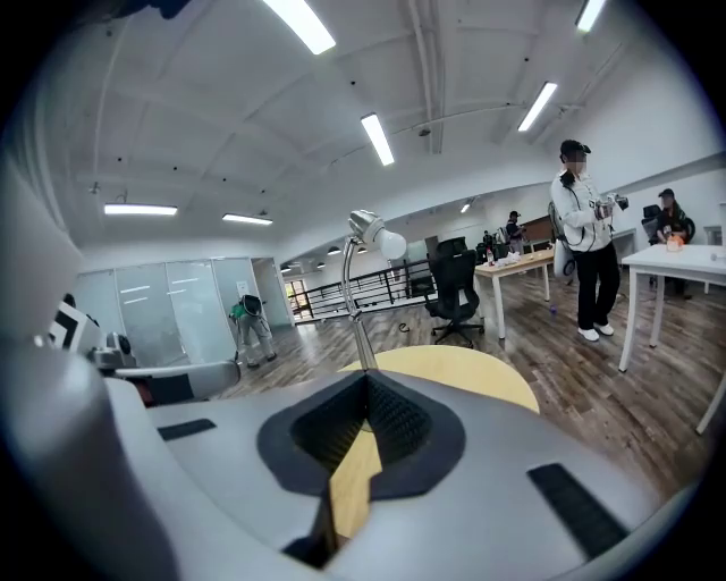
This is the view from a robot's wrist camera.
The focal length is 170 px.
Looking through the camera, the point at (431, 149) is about 10.2 ft away.
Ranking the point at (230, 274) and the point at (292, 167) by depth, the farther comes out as the point at (230, 274).
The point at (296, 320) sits 18.1 ft from the camera.
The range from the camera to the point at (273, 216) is 16.0 ft.
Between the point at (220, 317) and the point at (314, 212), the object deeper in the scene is the point at (314, 212).
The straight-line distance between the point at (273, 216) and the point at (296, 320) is 11.5 ft.
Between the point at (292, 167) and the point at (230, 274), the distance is 10.0 ft.
